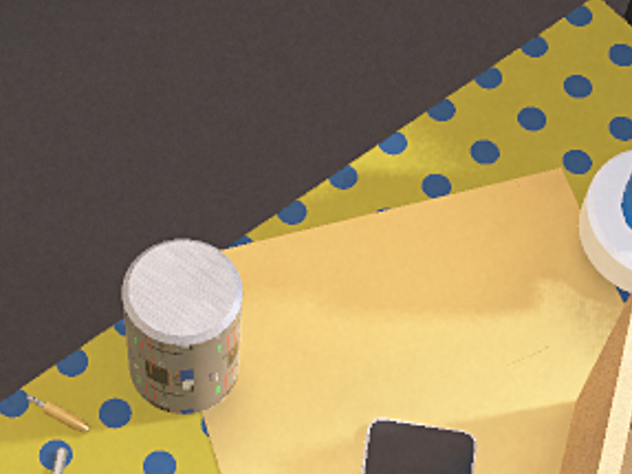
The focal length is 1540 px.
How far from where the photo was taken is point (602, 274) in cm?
109.0

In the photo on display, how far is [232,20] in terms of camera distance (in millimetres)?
2350

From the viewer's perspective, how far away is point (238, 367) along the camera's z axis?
40.33 inches

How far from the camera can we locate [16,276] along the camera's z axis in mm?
2102

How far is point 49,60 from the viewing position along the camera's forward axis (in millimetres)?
2291

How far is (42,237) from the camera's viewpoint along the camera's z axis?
2137 mm

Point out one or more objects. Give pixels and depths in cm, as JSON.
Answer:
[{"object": "can", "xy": [183, 325], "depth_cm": 93.0}]
